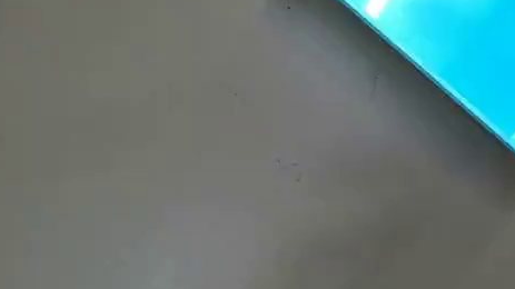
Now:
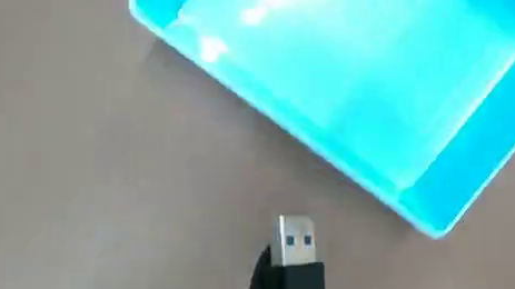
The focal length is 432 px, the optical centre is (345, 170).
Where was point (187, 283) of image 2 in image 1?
[284, 231]
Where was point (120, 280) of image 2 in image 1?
[222, 221]
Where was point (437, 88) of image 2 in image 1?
out of view
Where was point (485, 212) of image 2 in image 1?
out of view
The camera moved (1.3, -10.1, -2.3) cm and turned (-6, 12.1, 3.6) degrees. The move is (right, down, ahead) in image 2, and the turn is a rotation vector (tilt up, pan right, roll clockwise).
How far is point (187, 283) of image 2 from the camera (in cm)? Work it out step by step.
In image 1: (284, 231)
Lens distortion: small
With the camera's turn undone = (284, 231) rotated by (6, -12.1, -3.6) degrees = (190, 194)
Parallax in y = 194 − 283 = -89 px
Pixels from centre = 194 − 170 = 24 px
Depth = (focal length × move down − pixels from centre × move ahead) ÷ parallax = (432 × (-10.1) − 24 × (-2.3)) ÷ (-89) = (-4363.2 − (-55.2)) ÷ (-89) = -4308 ÷ (-89) = 48.4 cm
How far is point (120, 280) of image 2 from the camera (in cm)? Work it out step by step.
In image 1: (222, 221)
Lens distortion: small
With the camera's turn undone = (222, 221) rotated by (6, -12.1, -3.6) degrees = (119, 189)
Parallax in y = 189 − 280 = -91 px
Pixels from centre = 189 − 170 = 19 px
Depth = (focal length × move down − pixels from centre × move ahead) ÷ parallax = (432 × (-10.1) − 19 × (-2.3)) ÷ (-91) = (-4363.2 − (-43.7)) ÷ (-91) = -4319.5 ÷ (-91) = 47.5 cm
